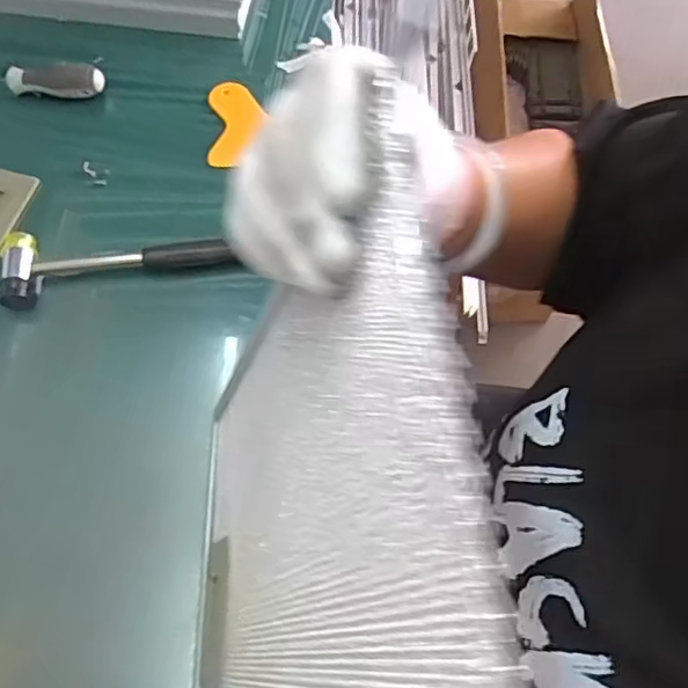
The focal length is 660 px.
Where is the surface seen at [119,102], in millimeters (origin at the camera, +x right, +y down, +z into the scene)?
(-261, -281, 752)

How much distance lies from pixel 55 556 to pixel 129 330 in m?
0.254

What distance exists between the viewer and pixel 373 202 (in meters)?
0.198

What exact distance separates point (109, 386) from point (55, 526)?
160 mm

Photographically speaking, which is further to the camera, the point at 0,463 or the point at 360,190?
the point at 0,463

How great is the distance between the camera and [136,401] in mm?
709

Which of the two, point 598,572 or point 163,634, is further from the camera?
point 163,634

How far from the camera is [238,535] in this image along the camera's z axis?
0.394 meters

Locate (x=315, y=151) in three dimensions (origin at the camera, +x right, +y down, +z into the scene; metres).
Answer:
(-0.009, -0.059, 0.200)

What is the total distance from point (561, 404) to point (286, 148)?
0.573 ft

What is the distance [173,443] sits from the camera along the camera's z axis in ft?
2.360

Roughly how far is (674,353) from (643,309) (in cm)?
3.3

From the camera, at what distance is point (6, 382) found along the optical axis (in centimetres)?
68.2

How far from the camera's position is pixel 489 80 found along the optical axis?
1165mm

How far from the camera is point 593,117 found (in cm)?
42.7

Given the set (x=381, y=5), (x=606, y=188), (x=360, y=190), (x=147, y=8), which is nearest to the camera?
(x=360, y=190)

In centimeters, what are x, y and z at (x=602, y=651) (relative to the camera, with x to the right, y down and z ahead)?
(10.1, 12.0, 26.3)

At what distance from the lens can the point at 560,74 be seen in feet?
3.957

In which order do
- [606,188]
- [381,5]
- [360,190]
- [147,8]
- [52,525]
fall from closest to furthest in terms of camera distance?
[360,190] → [606,188] → [147,8] → [52,525] → [381,5]

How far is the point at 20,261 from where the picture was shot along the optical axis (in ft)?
1.726

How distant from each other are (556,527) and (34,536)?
0.603m

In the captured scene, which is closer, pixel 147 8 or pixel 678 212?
pixel 678 212

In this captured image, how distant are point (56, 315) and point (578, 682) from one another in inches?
23.11
